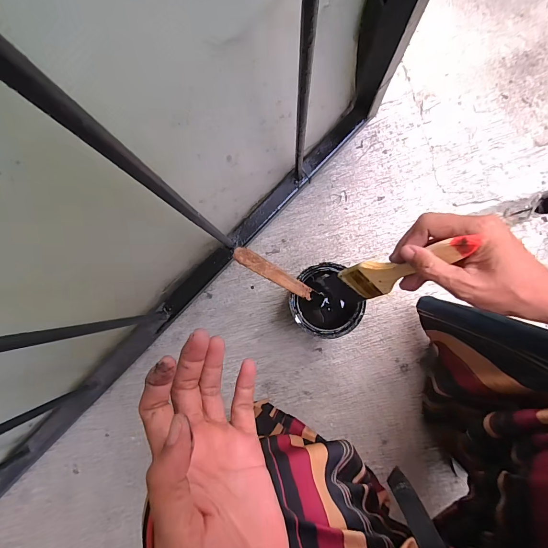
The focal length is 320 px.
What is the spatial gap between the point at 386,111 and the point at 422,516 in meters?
0.607

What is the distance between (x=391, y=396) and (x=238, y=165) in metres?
0.455

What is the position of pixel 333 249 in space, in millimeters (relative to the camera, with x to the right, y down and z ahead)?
(108, -44, 576)

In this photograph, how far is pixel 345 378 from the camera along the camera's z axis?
56.2 centimetres

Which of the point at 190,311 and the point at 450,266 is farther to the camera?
the point at 190,311

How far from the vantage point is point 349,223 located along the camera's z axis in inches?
22.69

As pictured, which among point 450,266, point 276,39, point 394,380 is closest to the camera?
point 450,266

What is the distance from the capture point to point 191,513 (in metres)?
0.150

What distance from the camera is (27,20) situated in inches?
5.87

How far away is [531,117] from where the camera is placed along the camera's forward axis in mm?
576

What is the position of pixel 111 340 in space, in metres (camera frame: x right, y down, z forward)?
(-0.253, 0.103, 0.496)

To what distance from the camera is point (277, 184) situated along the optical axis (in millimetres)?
505

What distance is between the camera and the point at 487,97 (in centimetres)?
58.1

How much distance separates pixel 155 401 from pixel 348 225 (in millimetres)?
463

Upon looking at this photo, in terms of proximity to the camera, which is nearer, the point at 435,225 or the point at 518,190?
the point at 435,225

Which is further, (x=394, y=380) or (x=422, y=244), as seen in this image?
(x=394, y=380)

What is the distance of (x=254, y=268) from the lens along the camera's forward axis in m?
0.352

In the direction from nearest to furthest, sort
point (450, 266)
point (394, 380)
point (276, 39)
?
point (450, 266)
point (276, 39)
point (394, 380)

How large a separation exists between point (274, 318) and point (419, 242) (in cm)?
33.1

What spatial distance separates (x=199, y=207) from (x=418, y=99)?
0.468 m

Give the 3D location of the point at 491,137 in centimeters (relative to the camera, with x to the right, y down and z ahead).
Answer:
(39.4, -24.7, 57.7)

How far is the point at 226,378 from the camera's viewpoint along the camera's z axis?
22.35 inches

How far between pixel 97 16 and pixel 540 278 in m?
0.342
